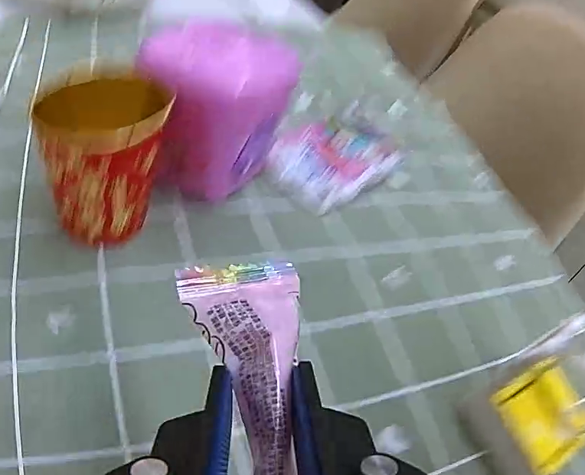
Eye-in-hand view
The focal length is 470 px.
Is the camera closer to the spot at pixel (390, 39) than to the spot at pixel (145, 239)? Reply YES or NO.
Answer: NO
what depth is the spot at pixel (517, 357) at
Use centimetres.
Answer: 27.2
Can you tell how far the spot at pixel (8, 346) is from the camera, in centimetres?
Answer: 19.4
